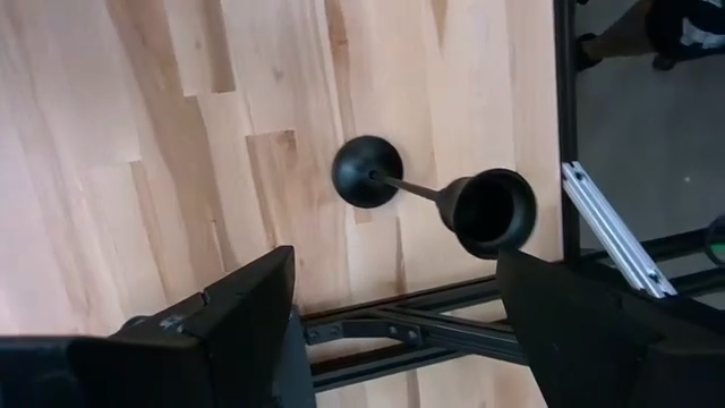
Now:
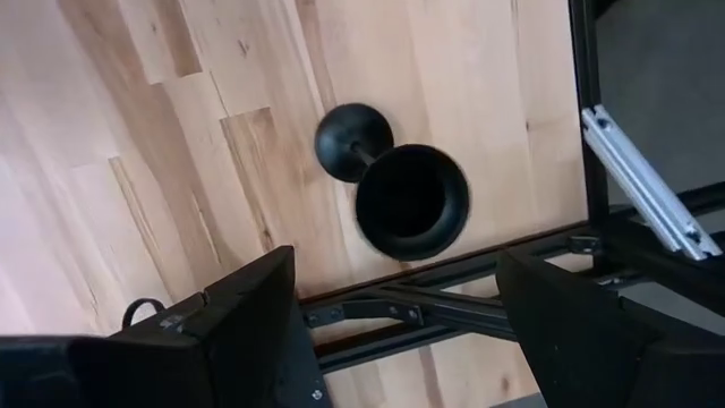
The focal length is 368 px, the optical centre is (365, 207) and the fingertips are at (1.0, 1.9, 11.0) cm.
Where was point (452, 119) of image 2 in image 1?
[455, 159]
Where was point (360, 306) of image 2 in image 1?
[360, 325]
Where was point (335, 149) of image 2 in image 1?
[353, 175]
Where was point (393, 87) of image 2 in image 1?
[407, 127]
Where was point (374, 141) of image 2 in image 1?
[387, 171]
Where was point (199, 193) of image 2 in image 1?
[215, 203]
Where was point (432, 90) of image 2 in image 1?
[440, 132]
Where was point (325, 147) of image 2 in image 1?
[343, 173]
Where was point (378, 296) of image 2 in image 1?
[378, 316]
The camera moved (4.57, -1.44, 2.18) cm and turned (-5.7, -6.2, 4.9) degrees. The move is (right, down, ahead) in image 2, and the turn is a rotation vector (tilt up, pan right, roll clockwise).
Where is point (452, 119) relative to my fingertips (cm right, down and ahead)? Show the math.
In image 1: (455, 159)
Lens distortion: small
With the camera's turn undone = (455, 159) rotated by (5.7, 6.2, -4.9) degrees = (494, 109)
Parallax in x = 494 − 452 = 42 px
Pixels from centre = 494 − 365 = 129 px
Depth = (focal length × move right − pixels from centre × move ahead) ÷ parallax = (368 × 4.57 − 129 × 2.18) ÷ 42 = (1681.76 − 281.22) ÷ 42 = 1400.54 ÷ 42 = 33.3 cm
Right of the camera = (x − centre x) × depth ÷ focal length = (452 − 365) × 33.3 ÷ 368 = 7.9 cm
Down from the camera = (y − centre y) × depth ÷ focal length = (119 − 207) × 33.3 ÷ 368 = -8.0 cm
Offset = (right, down, depth) − fingertips = (7.9, -8.0, 33.3) − (1.0, 1.9, 11.0) = (6.9, -9.9, 22.3) cm
Would closing now pinch that exact spot? no
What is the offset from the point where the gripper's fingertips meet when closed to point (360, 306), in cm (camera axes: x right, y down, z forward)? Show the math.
In image 1: (360, 325)
Lens distortion: small
With the camera's turn undone = (360, 325) rotated by (5.7, 6.2, -4.9) degrees = (408, 285)
Parallax in x = 408 − 360 = 48 px
Pixels from centre = 408 − 365 = 43 px
Depth = (focal length × move right − pixels from centre × move ahead) ÷ parallax = (368 × 4.57 − 43 × 2.18) ÷ 48 = (1681.76 − 93.74) ÷ 48 = 1588.02 ÷ 48 = 33.1 cm
Right of the camera = (x − centre x) × depth ÷ focal length = (360 − 365) × 33.1 ÷ 368 = -0.4 cm
Down from the camera = (y − centre y) × depth ÷ focal length = (306 − 207) × 33.1 ÷ 368 = 8.9 cm
Offset = (right, down, depth) − fingertips = (-0.4, 8.9, 33.1) − (1.0, 1.9, 11.0) = (-1.4, 7.0, 22.1) cm
Would closing now pinch that exact spot? no
